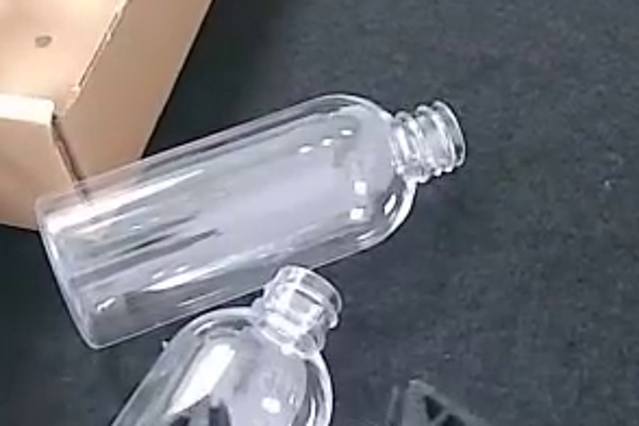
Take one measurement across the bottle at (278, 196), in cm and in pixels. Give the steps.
Actual size ≈ 11.1 cm
Opposite edges: (57, 278), (461, 129)
Size in the image = √((461 - 57)² + (278 - 129)²) = 431 px
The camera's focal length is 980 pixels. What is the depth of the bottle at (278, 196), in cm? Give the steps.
Distance = focal length × actual size / size in the image = 980 × 11.1 / 431 = 25.2 cm
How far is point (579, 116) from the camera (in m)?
0.285
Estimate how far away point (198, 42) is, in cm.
31.2
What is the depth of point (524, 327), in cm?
25.0
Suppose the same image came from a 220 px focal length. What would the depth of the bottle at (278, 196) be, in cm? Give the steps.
Distance = focal length × actual size / size in the image = 220 × 11.1 / 431 = 5.7 cm
